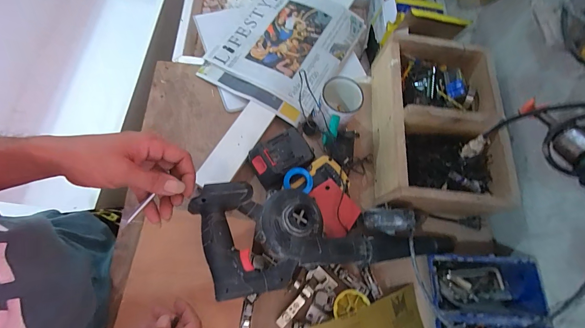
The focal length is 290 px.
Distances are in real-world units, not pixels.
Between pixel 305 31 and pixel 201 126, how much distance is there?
1.069 ft

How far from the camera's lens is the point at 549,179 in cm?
51.1

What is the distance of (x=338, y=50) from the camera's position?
2.238ft

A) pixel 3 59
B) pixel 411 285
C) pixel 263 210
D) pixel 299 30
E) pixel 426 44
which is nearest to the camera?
pixel 263 210

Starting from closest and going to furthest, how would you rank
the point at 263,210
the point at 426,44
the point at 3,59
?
the point at 263,210 → the point at 426,44 → the point at 3,59

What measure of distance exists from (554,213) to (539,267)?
0.099 metres

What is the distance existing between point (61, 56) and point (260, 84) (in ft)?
6.108

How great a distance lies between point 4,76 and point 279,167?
215.8 centimetres

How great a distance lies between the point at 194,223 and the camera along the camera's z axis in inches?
19.64

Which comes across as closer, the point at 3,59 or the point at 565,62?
the point at 565,62

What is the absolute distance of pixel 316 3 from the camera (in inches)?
28.33

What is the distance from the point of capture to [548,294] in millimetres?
502

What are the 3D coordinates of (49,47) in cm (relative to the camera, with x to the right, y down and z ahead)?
(-148.5, -71.4, 172.3)

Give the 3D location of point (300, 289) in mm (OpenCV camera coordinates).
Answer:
(13, 216, 509)

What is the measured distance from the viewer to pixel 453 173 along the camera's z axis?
54.1 cm

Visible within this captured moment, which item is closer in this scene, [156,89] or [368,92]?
[156,89]

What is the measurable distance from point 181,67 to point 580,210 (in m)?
0.746

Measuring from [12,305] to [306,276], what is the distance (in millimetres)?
393

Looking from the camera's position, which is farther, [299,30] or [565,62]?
[299,30]

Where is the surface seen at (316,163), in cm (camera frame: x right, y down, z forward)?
(4.3, -0.1, 55.4)

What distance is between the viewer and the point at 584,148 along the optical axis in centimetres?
33.4

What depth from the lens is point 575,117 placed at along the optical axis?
346 mm

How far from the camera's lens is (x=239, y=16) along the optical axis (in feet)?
2.224
